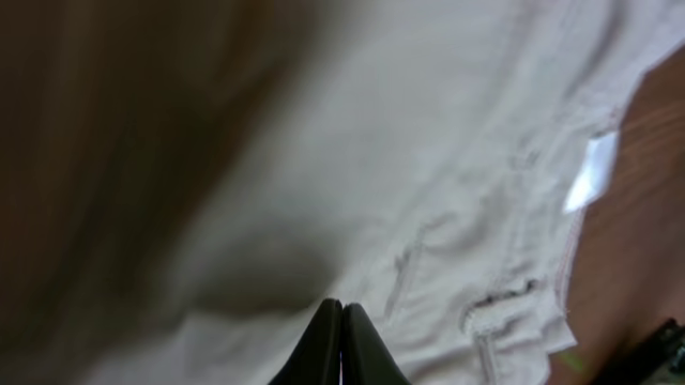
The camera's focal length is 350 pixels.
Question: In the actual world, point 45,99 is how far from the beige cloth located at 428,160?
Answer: Looks like 102 mm.

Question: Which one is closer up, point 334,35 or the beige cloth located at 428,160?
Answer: Going with point 334,35.

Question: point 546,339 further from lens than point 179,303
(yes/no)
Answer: yes

